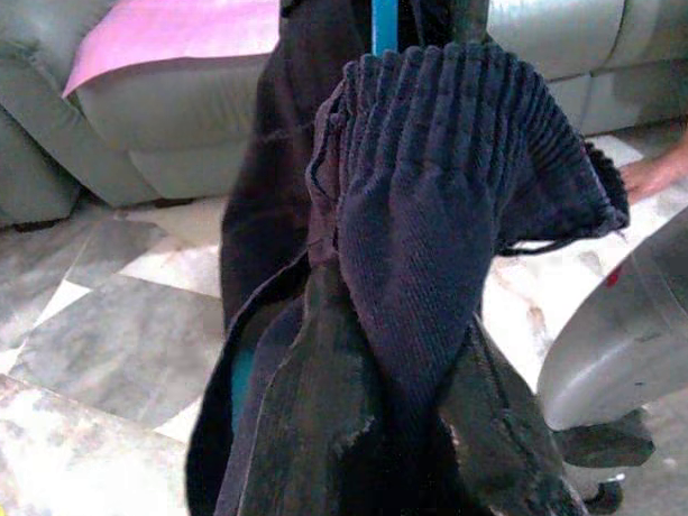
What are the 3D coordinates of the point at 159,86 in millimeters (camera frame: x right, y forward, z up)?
(-366, 896, 341)

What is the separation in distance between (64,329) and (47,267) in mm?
228

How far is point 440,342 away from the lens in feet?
0.207

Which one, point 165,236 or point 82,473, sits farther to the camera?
point 165,236

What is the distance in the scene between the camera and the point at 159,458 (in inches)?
31.19

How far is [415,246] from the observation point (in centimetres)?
6.7

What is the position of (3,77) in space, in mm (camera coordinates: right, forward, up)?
(-705, 937, 374)

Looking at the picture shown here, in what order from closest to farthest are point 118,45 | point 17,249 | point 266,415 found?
point 266,415
point 118,45
point 17,249

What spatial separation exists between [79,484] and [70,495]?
0.019 m

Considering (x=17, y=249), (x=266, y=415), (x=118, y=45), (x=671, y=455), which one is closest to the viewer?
(x=266, y=415)

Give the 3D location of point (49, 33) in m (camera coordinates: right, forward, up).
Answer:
(-0.583, 0.893, 0.446)

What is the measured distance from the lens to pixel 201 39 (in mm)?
874

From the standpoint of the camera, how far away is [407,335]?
63 millimetres

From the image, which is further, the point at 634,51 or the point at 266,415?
the point at 634,51

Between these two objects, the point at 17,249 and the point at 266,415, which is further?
the point at 17,249

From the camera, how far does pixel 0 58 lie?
90.6 centimetres

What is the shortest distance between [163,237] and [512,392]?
46.73 inches

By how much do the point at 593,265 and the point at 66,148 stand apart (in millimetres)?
1197

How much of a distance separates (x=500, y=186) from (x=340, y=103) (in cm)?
3.6

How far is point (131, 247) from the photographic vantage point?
1.137 m

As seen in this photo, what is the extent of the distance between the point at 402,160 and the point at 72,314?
1.152 metres

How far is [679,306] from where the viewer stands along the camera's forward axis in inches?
10.78

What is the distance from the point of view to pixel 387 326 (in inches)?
2.53
